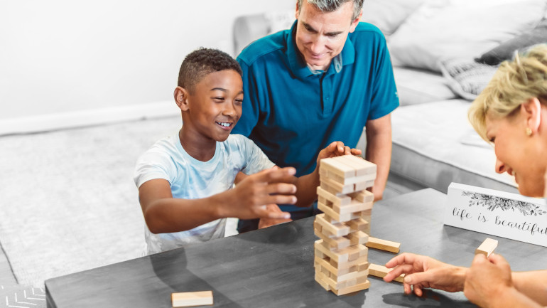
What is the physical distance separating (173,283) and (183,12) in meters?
3.10

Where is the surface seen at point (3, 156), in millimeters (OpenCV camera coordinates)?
(-1598, 17, 3148)

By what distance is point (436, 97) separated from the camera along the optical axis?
264cm

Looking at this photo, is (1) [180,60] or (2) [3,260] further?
(1) [180,60]

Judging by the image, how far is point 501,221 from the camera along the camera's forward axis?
1.25m

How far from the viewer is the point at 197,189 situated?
4.47 feet

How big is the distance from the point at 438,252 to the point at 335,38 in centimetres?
63

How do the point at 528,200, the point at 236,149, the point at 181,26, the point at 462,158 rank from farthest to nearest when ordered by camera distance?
the point at 181,26, the point at 462,158, the point at 236,149, the point at 528,200

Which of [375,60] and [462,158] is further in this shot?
[462,158]

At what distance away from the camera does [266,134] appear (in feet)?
5.39

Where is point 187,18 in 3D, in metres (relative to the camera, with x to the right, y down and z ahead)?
(-0.62, -0.98, 3.83)

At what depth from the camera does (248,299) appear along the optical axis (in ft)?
3.21

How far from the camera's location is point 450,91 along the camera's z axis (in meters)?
2.66

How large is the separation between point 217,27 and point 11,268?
2.41 meters

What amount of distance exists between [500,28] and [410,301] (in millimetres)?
2109

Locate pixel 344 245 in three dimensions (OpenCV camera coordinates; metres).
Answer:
(0.13, 0.17, 0.97)

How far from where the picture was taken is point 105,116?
147 inches

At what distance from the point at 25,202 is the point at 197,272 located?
1.87 metres

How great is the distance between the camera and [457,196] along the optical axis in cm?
128

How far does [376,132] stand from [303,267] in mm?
768

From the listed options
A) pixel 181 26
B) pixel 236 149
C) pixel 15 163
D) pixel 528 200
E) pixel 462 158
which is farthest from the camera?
pixel 181 26

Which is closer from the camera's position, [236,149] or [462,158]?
[236,149]

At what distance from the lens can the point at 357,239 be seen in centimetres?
98
